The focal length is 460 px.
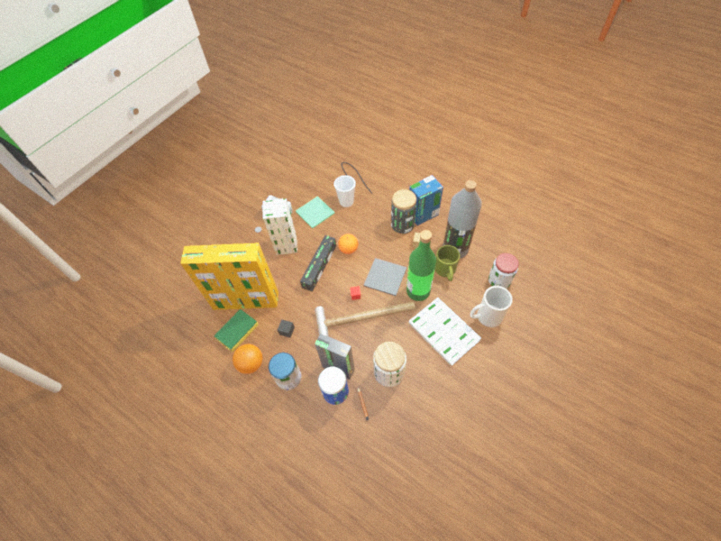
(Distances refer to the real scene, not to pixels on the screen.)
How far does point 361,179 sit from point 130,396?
3.407 feet

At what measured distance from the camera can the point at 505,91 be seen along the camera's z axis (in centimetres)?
192.6

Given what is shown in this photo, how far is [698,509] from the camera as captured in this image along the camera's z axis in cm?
109.7

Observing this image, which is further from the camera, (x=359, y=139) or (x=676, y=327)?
(x=359, y=139)

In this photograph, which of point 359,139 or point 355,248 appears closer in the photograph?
point 355,248

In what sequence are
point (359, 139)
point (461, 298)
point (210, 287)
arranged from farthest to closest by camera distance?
point (359, 139), point (461, 298), point (210, 287)

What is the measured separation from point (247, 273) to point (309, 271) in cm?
24.2

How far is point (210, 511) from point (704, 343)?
143.4 centimetres

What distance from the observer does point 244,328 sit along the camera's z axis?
1373 mm

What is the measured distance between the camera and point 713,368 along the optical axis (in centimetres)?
127.5

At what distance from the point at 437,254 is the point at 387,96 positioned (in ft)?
2.886

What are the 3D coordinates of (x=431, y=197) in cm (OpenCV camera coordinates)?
(23.0, -23.6, 148.4)

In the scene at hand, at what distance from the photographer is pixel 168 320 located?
1.426 metres

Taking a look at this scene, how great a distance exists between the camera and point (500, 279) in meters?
1.378

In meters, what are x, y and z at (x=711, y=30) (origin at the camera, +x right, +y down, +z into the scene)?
(1.608, -1.100, 2.086)

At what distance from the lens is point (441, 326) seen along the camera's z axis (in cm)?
135.8

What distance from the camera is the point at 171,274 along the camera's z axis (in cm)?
151.6

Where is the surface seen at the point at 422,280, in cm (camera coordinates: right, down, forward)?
(17.8, 3.0, 131.5)

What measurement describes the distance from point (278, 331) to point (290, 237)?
306 millimetres

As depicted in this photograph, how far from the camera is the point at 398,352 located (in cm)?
119.9

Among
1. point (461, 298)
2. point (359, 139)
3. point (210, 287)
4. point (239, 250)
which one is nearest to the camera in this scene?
point (239, 250)

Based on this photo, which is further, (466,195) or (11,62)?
(11,62)

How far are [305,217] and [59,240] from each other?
874 millimetres
